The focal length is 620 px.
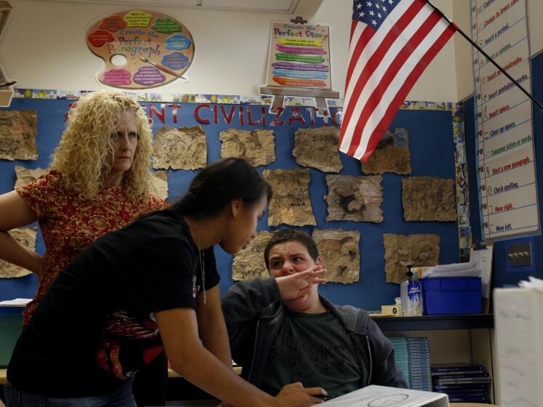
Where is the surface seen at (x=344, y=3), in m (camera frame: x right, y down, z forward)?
(0.50, -1.37, 4.26)

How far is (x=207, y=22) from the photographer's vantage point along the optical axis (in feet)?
13.3

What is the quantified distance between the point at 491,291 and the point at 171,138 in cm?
212

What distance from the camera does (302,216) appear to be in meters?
3.93

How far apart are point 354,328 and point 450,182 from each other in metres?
2.06

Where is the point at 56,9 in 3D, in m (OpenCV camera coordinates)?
(-1.35, -1.22, 3.89)

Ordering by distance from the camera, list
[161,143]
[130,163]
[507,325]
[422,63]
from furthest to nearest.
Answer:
1. [161,143]
2. [422,63]
3. [130,163]
4. [507,325]

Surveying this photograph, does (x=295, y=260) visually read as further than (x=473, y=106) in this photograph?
No

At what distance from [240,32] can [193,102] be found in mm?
593

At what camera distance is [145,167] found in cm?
217

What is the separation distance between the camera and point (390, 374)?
228cm

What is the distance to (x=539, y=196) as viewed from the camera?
3.25m

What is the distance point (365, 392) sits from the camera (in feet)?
4.73

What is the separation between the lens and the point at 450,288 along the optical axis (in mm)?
3582

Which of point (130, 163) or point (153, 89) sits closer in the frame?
point (130, 163)

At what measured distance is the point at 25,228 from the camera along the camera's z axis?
364 centimetres

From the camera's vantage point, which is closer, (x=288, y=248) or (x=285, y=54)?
(x=288, y=248)

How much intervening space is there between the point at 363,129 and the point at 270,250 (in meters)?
1.11

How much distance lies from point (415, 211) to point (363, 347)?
194 cm

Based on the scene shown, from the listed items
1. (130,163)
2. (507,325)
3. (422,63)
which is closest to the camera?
(507,325)

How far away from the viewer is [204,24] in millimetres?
4047

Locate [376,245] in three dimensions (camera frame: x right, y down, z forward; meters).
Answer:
(0.67, 0.27, 4.00)

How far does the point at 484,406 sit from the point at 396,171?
2.04 metres
